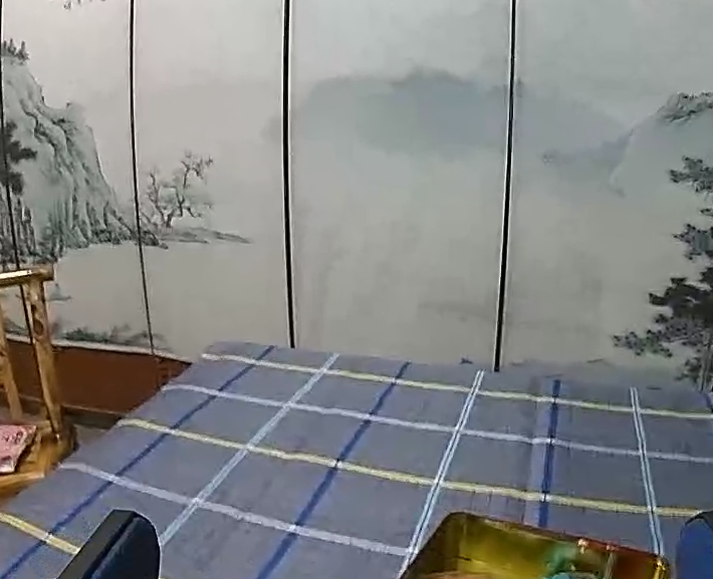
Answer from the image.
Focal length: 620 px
Query: dist the surface at (x=271, y=108) to the surface at (x=641, y=214)?
Result: 0.85 m
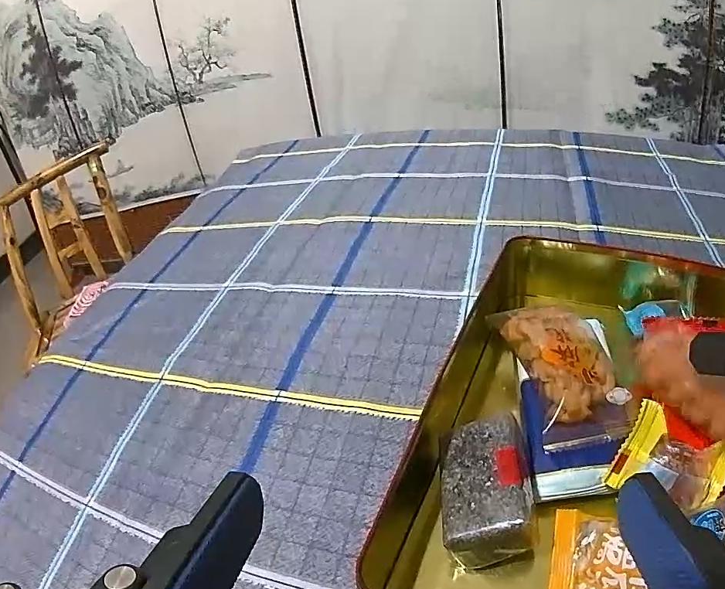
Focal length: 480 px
Query: dist the surface at (x=195, y=474) to the surface at (x=271, y=35)?
Result: 1.21 m
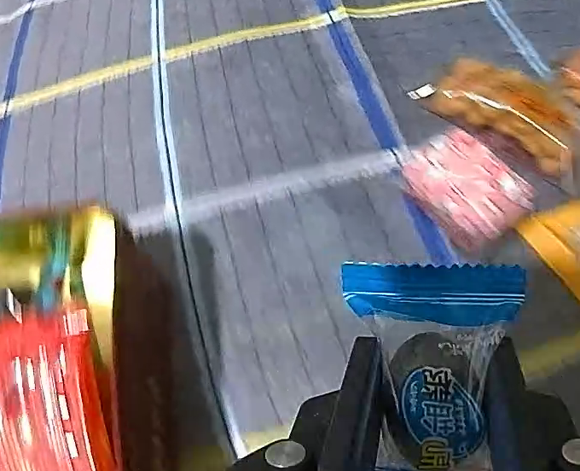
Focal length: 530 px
Query: dist the surface at (x=374, y=365) to the surface at (x=40, y=375)?
Result: 0.14 m
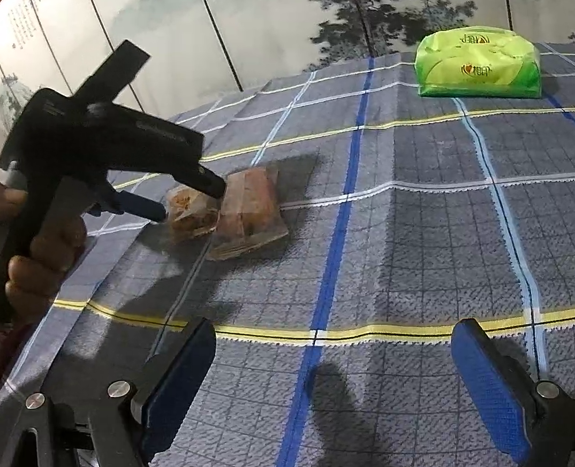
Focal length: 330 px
Query: dist the surface at (x=296, y=429) to the surface at (x=209, y=54)?
Result: 1.25 m
